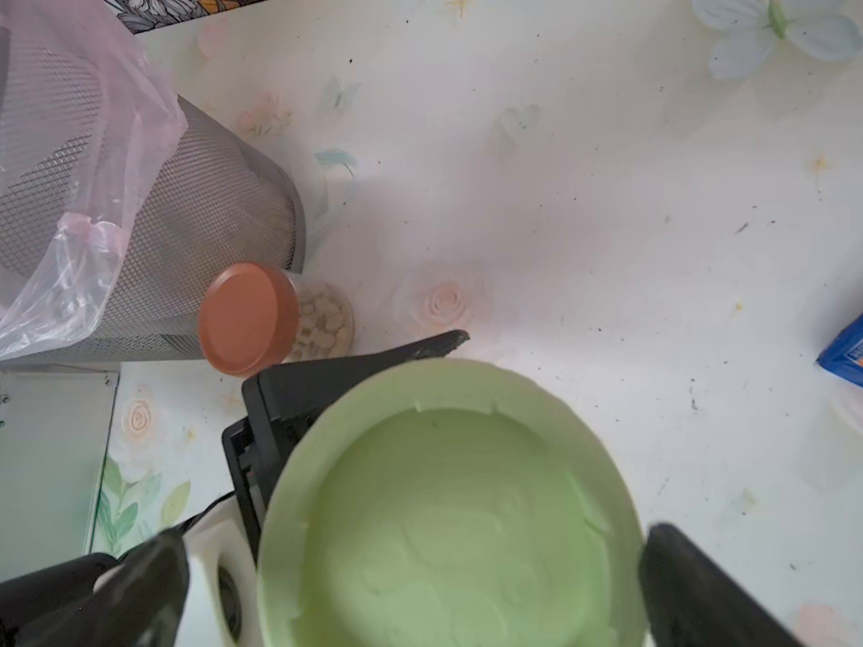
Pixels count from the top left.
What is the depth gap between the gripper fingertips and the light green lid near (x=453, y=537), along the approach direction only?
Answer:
0.3in.
